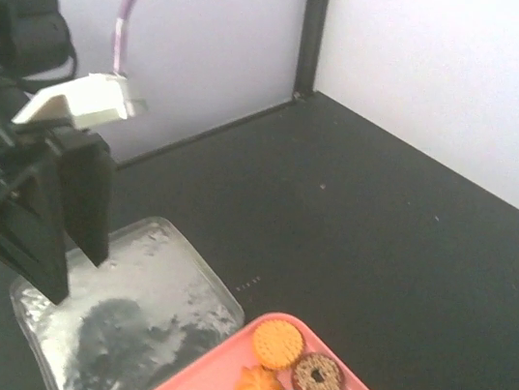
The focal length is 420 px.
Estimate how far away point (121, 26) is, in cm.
29.9
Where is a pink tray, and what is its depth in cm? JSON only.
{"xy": [208, 377], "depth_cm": 36.9}
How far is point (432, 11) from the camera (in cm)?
57.9
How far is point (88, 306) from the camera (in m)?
0.417
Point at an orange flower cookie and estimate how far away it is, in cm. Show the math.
Pixel: (275, 337)
Opposite edges: (259, 326), (294, 361)
Size in the image = sqrt((294 - 259)^2 + (361 - 326)^2) = 49 px
Physical size ≈ 4.4 cm
Depth = focal length * physical size / size in the image = 420 * 4.4 / 49 = 37.7 cm
